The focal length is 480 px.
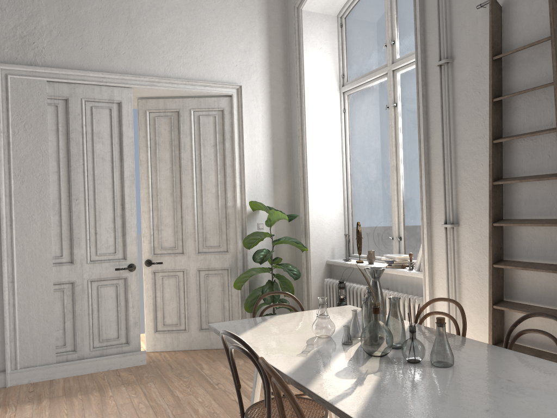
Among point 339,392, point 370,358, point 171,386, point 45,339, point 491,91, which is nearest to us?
point 339,392

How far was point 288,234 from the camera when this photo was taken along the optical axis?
18.5 feet

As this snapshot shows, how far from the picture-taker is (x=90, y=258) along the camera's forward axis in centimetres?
475

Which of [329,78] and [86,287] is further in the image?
[329,78]

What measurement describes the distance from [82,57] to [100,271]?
6.91 ft

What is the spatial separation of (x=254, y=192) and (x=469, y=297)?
279 cm

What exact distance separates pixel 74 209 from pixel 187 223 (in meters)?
1.20

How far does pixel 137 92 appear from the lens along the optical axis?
5.13 metres

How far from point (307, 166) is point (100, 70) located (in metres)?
2.34

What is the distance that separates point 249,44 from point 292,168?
149 cm

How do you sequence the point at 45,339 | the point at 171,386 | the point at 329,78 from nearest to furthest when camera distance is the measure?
the point at 171,386 < the point at 45,339 < the point at 329,78

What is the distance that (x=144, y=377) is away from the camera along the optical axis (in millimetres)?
4480

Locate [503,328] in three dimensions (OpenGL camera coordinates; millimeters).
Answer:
(1425, -730, -3057)

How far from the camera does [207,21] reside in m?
5.26

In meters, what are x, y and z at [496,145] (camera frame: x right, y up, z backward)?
(1.36, 0.42, -3.00)

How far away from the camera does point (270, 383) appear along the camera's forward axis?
6.74ft

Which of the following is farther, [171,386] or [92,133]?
[92,133]

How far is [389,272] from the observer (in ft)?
14.5

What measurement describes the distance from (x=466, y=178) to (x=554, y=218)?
2.24 ft

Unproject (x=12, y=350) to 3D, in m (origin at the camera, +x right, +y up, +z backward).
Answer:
(-2.43, -1.25, -4.41)

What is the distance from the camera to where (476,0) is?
3.19m

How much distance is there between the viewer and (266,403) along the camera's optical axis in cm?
225

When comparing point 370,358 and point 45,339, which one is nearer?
point 370,358
